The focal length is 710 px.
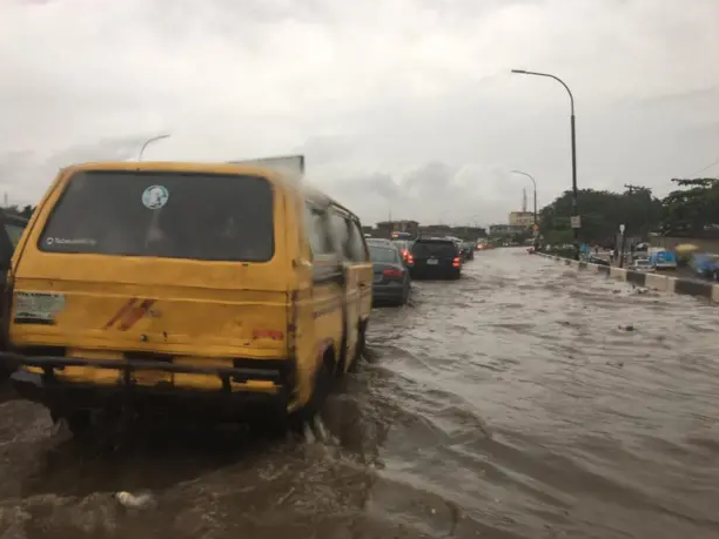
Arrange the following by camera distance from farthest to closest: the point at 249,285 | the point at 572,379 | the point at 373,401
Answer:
the point at 572,379 → the point at 373,401 → the point at 249,285

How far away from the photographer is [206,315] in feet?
13.5

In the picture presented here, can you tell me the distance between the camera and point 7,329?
4208 mm

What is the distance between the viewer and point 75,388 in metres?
4.15

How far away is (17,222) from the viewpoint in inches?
272

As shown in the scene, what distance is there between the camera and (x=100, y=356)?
4.16 m

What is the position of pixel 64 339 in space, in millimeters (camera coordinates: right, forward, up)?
(-1723, 4159, -411)

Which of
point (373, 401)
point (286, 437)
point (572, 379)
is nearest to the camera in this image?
point (286, 437)

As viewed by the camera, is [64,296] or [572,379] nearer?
[64,296]

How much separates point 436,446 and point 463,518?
136 centimetres

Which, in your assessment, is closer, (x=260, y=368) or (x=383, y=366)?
(x=260, y=368)

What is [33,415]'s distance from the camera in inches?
220

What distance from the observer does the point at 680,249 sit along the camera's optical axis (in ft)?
165

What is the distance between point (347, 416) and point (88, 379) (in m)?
2.33

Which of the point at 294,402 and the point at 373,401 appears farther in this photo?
the point at 373,401

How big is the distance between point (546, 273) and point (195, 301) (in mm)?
29321

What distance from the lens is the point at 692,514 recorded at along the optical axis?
157 inches

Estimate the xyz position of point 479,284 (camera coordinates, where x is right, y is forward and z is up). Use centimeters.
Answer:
(384, 2280, -49)

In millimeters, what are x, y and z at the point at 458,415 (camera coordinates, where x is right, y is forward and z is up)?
(840, 6054, -1233)

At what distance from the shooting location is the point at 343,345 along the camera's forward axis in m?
6.08

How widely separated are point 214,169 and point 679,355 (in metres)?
7.07

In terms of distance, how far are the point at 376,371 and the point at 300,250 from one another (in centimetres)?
387

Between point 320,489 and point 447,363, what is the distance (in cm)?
466
